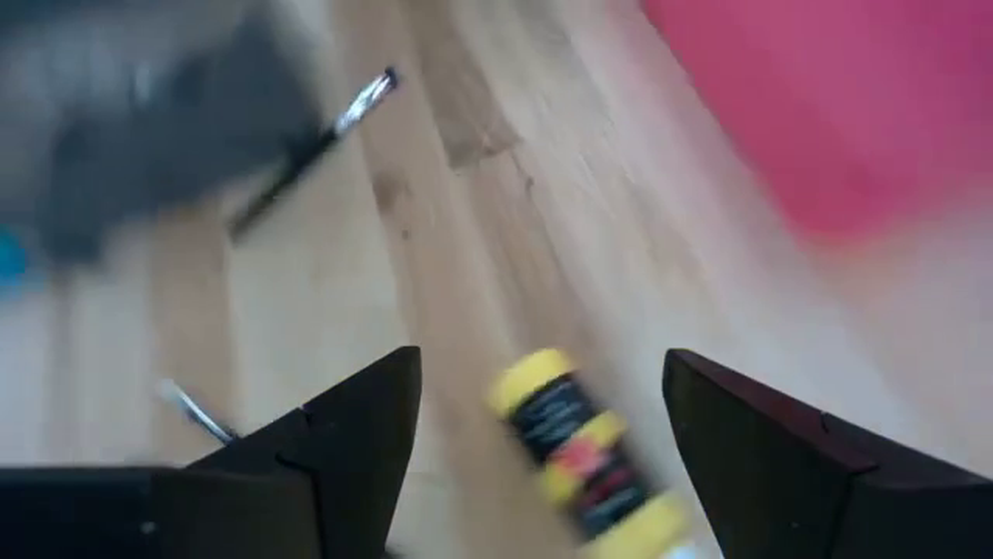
Figure out the three-component gripper-frame offset to the bottle at pixel x=582, y=451.
Answer:
right 2.0 cm, then down 6.5 cm, then forward 5.3 cm
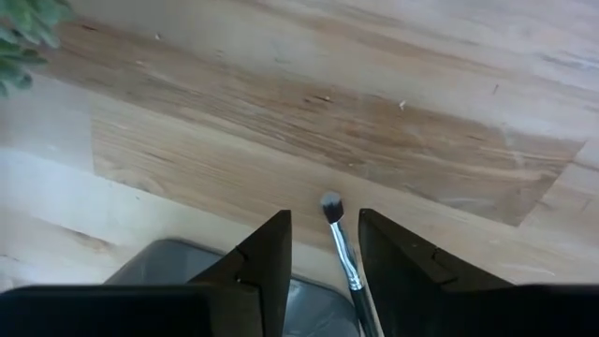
Figure out the three-component gripper-frame offset to the grey tray at pixel x=173, y=264.
Answer:
left 7.2 cm, then down 3.7 cm, then forward 2.6 cm
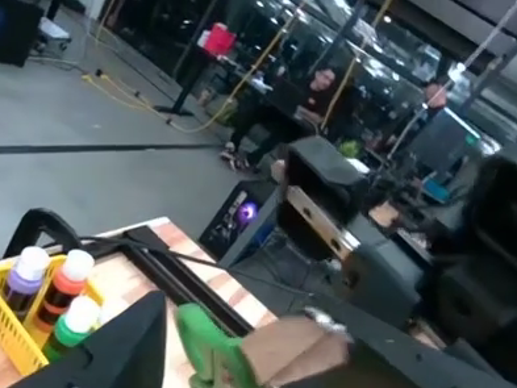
Figure out the three-component gripper-frame offset to the yellow basket at pixel x=23, y=318.
Answer:
left 19.7 cm, then down 17.4 cm, then forward 28.6 cm
